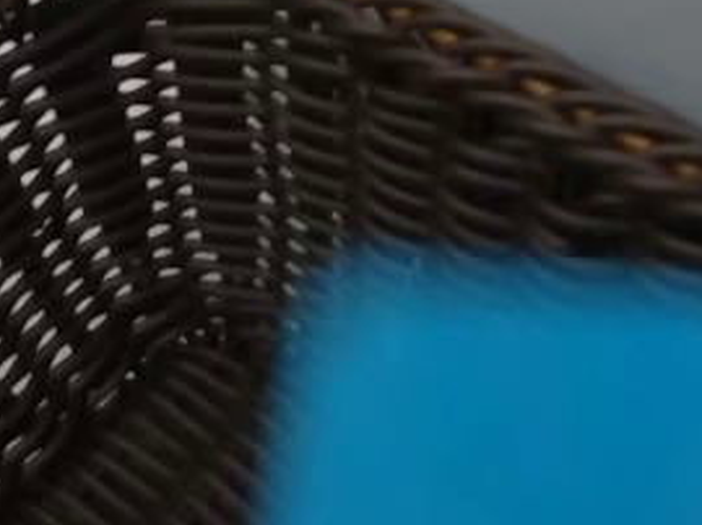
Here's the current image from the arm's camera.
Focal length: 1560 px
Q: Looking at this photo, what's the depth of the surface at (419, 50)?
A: 31.7 centimeters
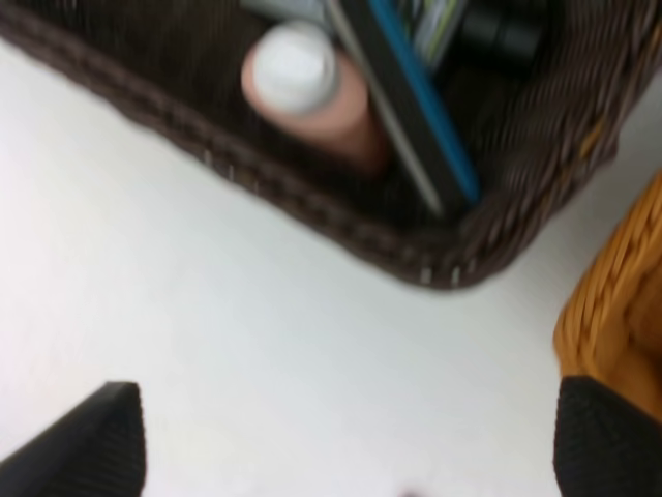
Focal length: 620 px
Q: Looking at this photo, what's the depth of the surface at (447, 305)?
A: 32.1 centimeters
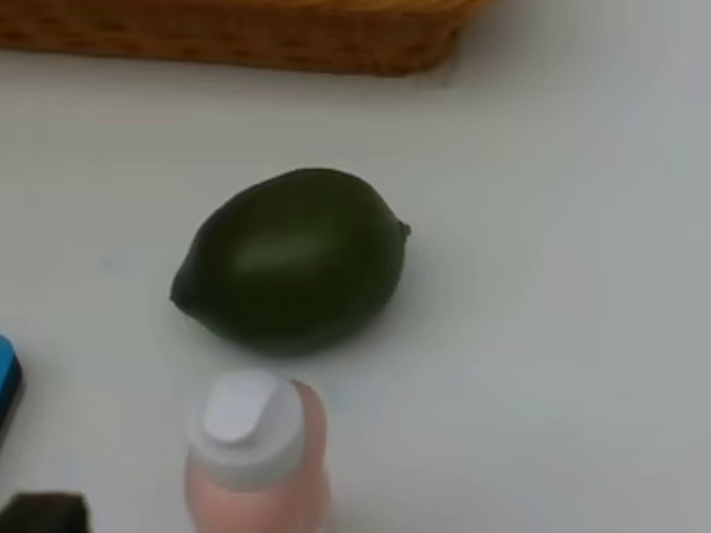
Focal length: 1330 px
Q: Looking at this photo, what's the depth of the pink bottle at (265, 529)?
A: 31.4 centimeters
